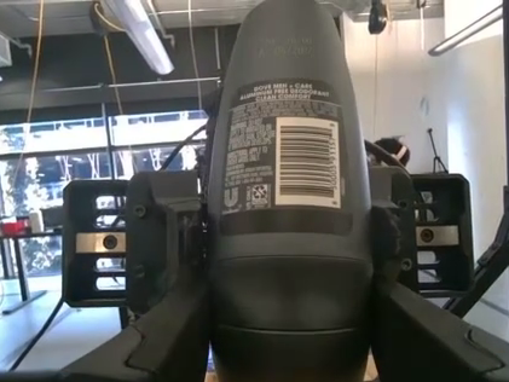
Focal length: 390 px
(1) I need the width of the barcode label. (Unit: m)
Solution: 0.016 m
